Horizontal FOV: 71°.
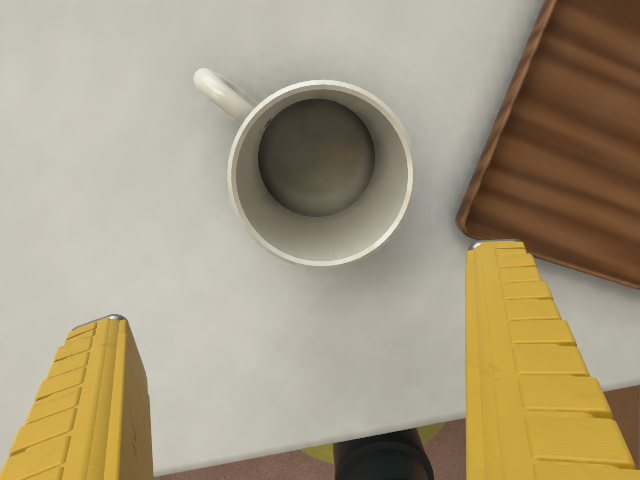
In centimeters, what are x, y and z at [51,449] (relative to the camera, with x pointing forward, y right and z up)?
(9.0, -5.4, -4.2)

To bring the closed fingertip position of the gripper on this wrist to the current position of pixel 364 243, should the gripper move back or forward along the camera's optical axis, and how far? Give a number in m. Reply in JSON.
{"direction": "forward", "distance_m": 0.066}

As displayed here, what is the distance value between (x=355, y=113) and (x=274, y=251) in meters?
0.12

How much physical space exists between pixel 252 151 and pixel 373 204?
7.8 cm

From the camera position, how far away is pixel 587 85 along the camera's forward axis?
0.971ft

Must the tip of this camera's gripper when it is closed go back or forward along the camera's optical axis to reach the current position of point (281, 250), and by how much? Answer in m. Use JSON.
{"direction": "forward", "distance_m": 0.059}

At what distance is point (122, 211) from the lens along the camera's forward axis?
0.31 metres

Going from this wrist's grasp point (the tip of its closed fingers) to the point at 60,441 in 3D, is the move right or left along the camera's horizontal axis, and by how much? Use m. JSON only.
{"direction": "left", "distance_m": 0.047}

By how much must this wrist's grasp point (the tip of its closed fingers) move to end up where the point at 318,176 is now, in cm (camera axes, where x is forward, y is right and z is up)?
(13.7, 0.5, 6.9)

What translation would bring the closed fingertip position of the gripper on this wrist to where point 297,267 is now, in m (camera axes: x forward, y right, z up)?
(0.161, -0.010, 0.007)

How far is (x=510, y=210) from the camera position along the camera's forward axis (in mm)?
318

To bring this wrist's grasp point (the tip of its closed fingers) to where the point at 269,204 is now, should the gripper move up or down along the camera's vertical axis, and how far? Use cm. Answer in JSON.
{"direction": "up", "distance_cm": 4.9}

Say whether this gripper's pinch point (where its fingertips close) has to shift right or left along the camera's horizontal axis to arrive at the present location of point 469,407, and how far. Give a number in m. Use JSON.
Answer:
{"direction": "right", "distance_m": 0.034}

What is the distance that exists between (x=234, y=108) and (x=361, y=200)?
0.12 metres

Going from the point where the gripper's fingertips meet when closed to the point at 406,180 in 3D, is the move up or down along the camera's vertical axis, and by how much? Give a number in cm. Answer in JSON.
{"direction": "up", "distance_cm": 5.5}

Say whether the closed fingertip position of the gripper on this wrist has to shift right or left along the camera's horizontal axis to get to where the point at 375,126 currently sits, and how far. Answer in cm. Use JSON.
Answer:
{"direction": "right", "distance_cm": 3.8}

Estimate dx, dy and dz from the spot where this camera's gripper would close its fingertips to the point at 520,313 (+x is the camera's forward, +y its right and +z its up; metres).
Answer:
(-0.061, 0.053, 0.009)

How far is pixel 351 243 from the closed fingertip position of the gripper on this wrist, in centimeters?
8.3

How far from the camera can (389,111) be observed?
8.11 inches

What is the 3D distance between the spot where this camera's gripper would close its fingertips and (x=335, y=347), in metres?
0.19
